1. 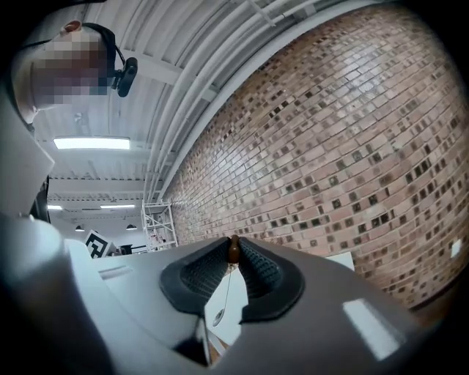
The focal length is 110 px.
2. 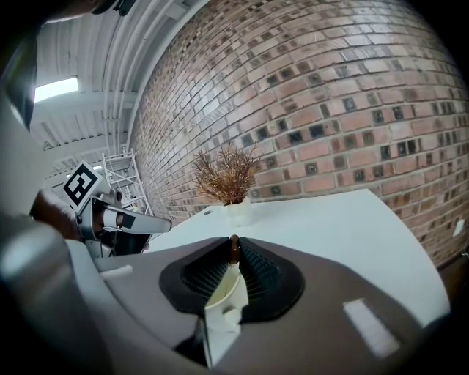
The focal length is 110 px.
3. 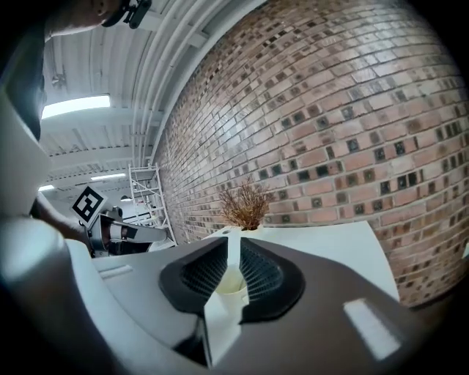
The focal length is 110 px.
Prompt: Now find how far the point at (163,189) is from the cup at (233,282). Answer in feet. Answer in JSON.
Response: {"result_ft": 7.9}

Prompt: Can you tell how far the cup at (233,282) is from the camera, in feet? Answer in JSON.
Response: {"result_ft": 0.8}

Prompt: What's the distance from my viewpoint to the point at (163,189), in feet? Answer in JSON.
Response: {"result_ft": 6.9}

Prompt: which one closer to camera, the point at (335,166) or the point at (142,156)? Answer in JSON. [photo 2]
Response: {"result": "point at (335,166)"}

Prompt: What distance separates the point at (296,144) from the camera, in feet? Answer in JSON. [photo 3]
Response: {"result_ft": 1.4}

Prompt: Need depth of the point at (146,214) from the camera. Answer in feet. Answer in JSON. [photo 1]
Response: {"result_ft": 7.8}

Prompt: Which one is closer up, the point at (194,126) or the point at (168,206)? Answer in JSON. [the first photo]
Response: {"result": "point at (194,126)"}

